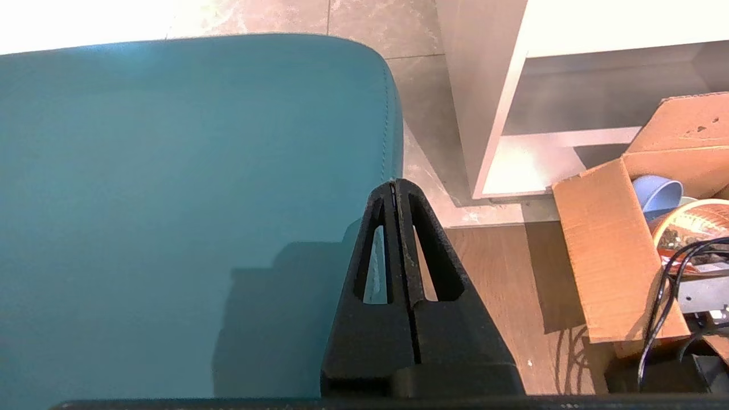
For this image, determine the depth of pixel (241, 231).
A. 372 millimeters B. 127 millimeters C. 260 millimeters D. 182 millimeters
D
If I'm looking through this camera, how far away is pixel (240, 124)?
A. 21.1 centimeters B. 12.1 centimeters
A
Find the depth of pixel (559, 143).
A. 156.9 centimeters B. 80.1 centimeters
B
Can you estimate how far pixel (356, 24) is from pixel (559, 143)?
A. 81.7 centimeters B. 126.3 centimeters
A
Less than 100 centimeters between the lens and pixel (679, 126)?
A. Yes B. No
A
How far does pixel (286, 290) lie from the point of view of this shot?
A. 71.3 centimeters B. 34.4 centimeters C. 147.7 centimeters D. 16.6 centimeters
D
